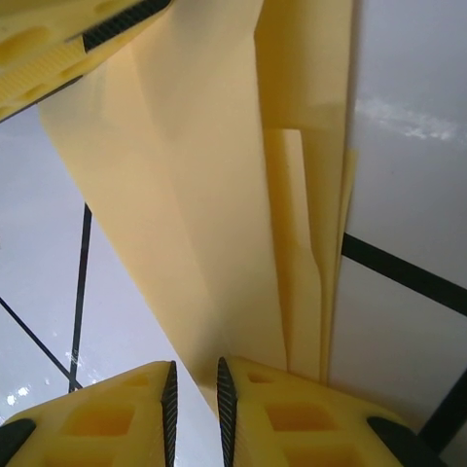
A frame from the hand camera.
Input: How far sideways, vertically and forward or back is the yellow paper located at 156,135 from the tool tip? Roughly is fine.
Output: 11 millimetres to the left, 53 millimetres up and 25 millimetres forward
